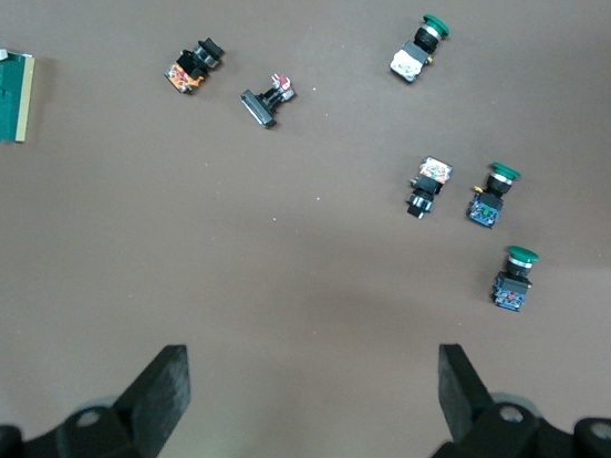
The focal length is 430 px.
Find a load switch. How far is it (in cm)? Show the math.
Position in the image: (6, 82)
Opposite edges: (9, 51), (9, 142)
Span in pixels = 142 − 51 = 91 px
Actual span ≈ 12.4 cm
Distance from the camera = focal length × actual span / span in pixels = 430 × 12.4 / 91 = 58.6 cm
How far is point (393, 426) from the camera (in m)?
0.614
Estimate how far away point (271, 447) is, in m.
0.639
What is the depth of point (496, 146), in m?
0.554
